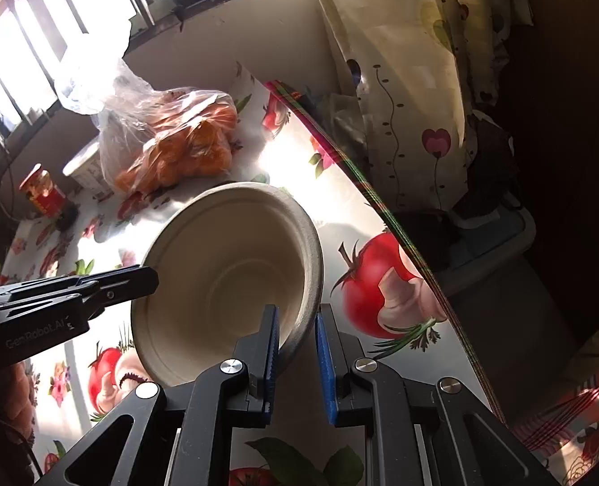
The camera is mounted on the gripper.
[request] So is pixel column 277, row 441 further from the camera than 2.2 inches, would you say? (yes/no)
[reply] yes
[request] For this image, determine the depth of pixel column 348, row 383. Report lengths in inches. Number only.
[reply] 3.0
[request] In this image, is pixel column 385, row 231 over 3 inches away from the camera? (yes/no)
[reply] yes
